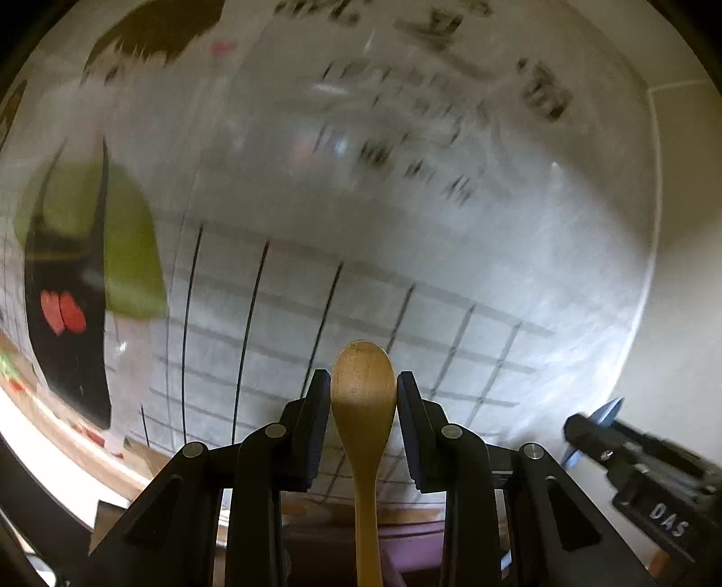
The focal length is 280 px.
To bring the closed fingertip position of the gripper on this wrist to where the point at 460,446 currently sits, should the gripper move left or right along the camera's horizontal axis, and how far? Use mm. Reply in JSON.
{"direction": "right", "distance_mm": 28}

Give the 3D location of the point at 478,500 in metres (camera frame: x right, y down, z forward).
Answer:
(0.026, 0.044, 0.048)

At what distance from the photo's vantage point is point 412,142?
0.433ft

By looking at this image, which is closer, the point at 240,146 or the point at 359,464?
the point at 359,464

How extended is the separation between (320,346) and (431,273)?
0.075 meters

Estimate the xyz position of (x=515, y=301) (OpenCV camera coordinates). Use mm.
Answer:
(101, -2, 163)

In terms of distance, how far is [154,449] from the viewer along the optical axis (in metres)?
0.166

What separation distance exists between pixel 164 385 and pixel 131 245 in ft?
0.320

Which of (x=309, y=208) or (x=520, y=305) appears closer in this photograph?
(x=309, y=208)

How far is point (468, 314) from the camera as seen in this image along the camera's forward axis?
0.528 feet

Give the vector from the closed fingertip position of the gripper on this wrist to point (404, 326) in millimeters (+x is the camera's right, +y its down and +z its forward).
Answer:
(25, -22, 28)

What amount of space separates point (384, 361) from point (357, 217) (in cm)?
7.4

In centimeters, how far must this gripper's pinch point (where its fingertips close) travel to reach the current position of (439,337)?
5.9

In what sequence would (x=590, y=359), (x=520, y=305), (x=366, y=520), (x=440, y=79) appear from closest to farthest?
(x=366, y=520) < (x=440, y=79) < (x=520, y=305) < (x=590, y=359)

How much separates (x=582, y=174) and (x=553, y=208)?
5.0 centimetres

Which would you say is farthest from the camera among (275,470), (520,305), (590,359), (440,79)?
(590,359)

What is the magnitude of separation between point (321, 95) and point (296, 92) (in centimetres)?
1.4

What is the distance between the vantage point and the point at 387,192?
0.454ft

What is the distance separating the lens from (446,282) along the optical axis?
154mm

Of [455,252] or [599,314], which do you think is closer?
[455,252]

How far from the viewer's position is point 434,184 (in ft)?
0.457

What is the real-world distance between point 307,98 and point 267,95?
0.93 inches

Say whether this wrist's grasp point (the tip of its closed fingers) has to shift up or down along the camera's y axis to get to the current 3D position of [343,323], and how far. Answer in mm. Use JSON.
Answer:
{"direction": "up", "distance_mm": 24}

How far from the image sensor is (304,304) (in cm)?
14.9

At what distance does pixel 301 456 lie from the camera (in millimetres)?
67

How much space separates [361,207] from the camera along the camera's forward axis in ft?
0.456

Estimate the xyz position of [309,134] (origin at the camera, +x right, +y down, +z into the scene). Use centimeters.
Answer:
(-2.8, -9.0, 12.6)
